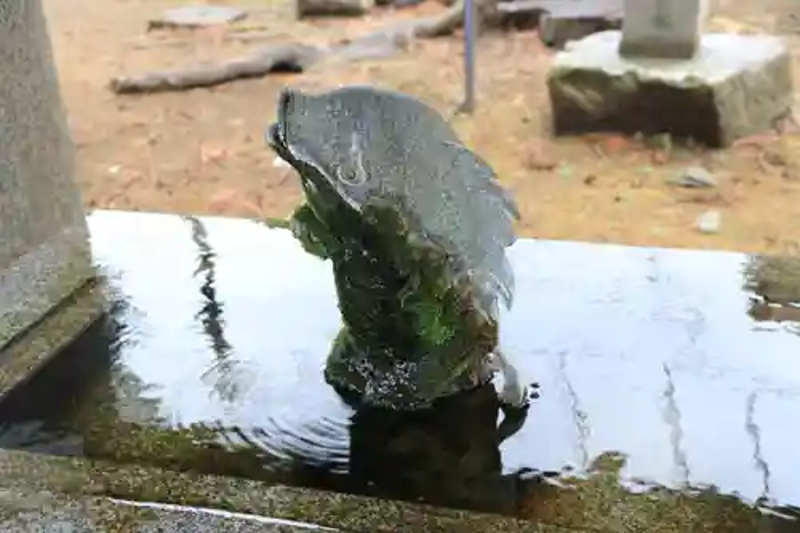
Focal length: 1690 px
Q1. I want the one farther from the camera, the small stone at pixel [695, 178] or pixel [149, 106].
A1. Pixel [149, 106].

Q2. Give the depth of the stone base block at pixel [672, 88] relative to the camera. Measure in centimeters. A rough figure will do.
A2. 453 centimeters.

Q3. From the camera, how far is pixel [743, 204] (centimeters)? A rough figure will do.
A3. 422 centimeters.

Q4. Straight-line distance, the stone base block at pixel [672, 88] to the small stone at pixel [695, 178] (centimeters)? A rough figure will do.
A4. 31 centimeters.

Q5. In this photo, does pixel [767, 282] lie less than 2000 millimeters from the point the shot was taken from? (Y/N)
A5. N.

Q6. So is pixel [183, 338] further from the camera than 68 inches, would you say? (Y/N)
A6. Y.

